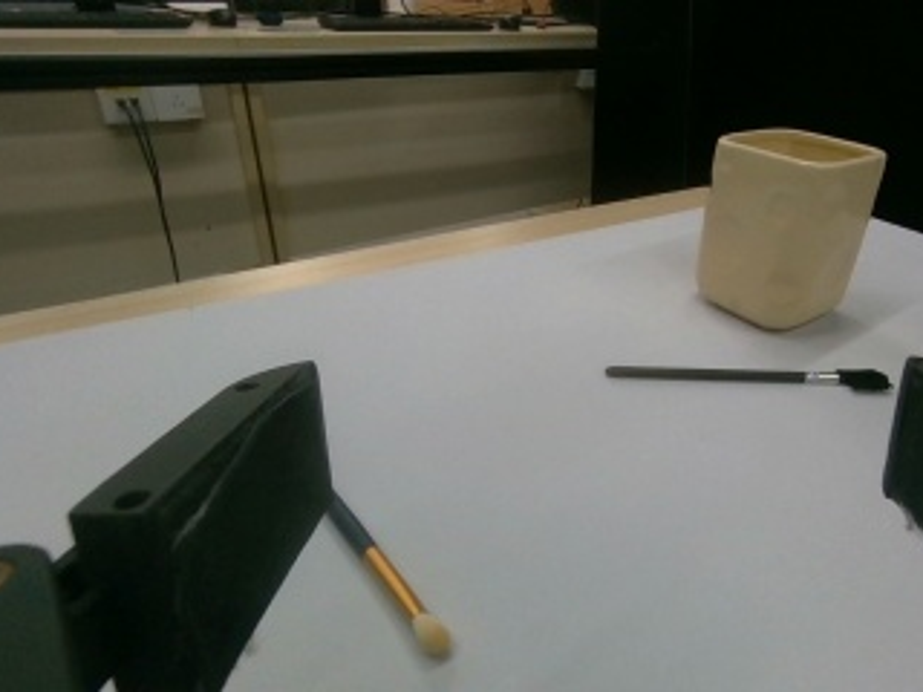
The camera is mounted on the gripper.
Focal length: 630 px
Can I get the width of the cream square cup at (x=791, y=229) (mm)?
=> About 98 mm.
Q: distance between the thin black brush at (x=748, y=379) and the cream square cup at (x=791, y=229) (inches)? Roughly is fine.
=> About 4 in.
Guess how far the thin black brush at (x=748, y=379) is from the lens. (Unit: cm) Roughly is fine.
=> About 35 cm.
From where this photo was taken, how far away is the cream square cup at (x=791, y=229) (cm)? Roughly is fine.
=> About 36 cm.
